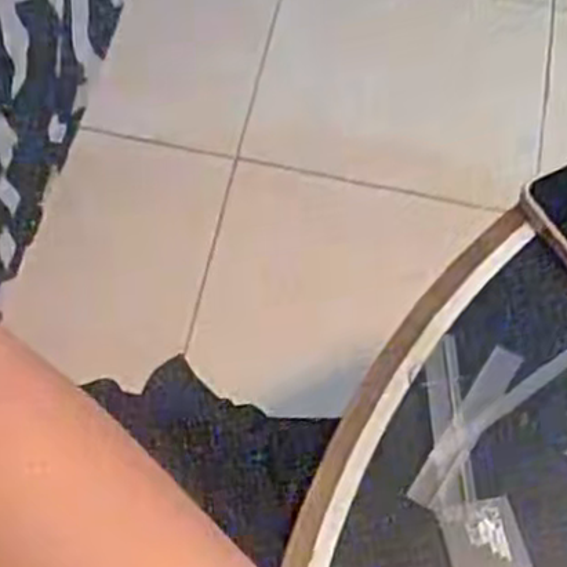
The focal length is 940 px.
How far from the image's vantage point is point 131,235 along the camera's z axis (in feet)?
4.764

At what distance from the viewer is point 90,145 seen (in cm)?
137.5

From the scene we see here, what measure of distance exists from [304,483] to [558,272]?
19.3 centimetres

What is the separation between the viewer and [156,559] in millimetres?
323

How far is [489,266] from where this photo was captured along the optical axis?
0.538 m

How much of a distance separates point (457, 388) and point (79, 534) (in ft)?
0.796

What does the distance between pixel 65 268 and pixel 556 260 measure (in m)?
1.068

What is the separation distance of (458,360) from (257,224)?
0.939 meters

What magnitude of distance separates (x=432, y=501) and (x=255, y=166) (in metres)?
0.956

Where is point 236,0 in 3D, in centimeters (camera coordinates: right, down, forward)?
(-8.1, -47.3, 170.4)

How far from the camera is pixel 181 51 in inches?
69.65

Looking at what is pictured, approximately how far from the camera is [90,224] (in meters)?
1.444

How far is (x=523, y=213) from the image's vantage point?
1.823 feet

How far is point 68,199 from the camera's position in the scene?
1.428 m

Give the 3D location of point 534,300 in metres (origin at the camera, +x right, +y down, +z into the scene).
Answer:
(0.138, 0.010, 0.526)

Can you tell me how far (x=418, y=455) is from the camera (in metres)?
0.468

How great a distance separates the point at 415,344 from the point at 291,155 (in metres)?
1.090

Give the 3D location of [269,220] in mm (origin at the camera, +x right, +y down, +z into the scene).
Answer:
(-21, -89, 1423)
